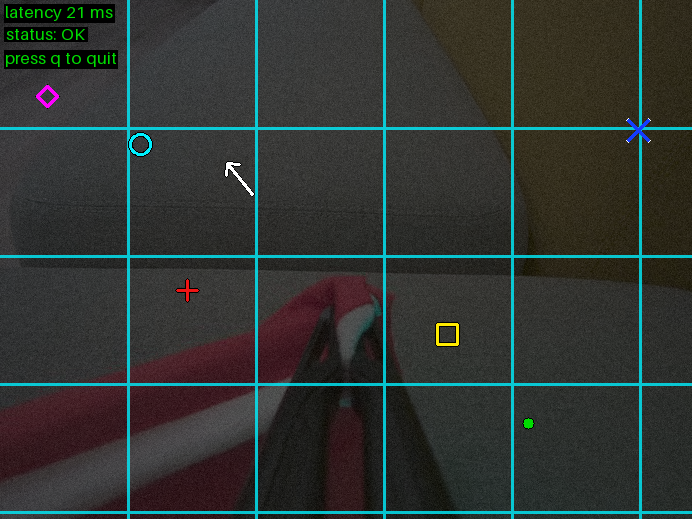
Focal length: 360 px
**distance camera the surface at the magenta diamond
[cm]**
Approx. 132.0cm.

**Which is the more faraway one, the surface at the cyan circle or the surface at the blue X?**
The surface at the cyan circle.

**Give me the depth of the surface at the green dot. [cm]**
Approx. 15.8cm.

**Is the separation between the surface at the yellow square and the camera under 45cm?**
Yes.

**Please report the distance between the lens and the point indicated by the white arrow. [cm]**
Approx. 35.3cm.

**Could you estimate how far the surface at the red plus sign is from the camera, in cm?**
Approx. 21.6cm.

